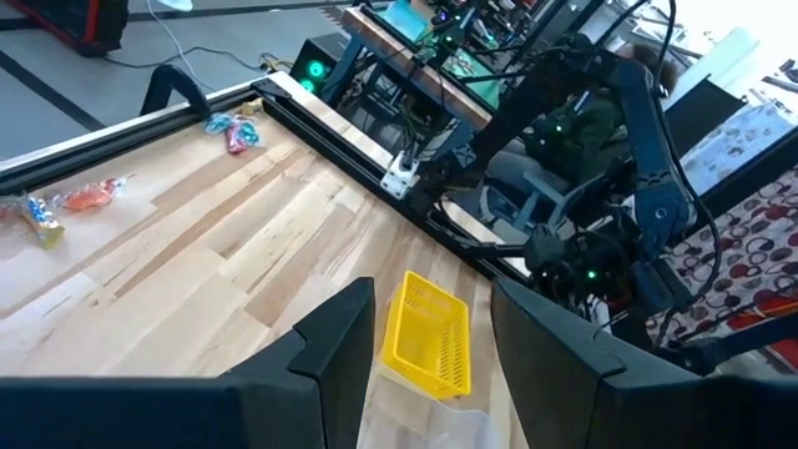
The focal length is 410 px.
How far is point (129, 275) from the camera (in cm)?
40.5
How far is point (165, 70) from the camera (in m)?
0.599
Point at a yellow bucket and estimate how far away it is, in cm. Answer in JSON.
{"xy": [429, 337], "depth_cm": 58.9}
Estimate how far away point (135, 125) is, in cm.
52.3
